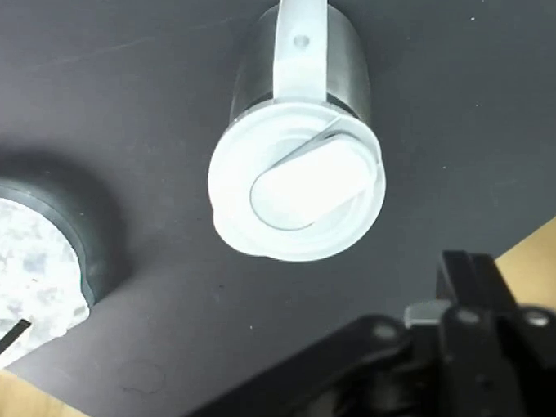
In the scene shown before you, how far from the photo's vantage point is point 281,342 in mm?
666

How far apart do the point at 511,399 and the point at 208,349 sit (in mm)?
611

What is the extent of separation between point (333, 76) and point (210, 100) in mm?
215

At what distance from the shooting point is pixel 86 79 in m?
0.528

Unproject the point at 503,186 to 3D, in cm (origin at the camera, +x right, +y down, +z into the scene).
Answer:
(21.7, -2.1, 55.7)

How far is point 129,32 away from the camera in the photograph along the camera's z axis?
507 mm

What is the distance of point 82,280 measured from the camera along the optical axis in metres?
0.610

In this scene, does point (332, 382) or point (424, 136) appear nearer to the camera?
point (332, 382)

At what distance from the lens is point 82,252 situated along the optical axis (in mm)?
605

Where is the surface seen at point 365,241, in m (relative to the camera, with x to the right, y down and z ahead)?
(0.088, 0.033, 0.596)

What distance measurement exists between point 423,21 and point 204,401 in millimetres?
490

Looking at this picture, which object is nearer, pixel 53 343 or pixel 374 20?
pixel 374 20

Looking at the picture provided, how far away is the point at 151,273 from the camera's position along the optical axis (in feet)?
2.055

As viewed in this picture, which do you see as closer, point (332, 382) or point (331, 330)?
point (332, 382)

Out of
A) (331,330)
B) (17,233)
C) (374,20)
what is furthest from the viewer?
(331,330)

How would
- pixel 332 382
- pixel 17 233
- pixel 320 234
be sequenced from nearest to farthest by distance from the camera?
pixel 332 382 < pixel 320 234 < pixel 17 233

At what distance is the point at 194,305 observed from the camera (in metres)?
0.645

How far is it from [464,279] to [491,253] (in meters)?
0.485

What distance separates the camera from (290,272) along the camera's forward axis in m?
0.619

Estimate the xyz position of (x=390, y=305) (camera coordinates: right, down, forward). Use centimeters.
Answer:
(12.1, 10.5, 63.5)

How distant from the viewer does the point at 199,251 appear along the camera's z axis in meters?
0.610

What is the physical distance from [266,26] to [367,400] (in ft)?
1.156

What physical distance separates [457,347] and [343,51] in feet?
1.068
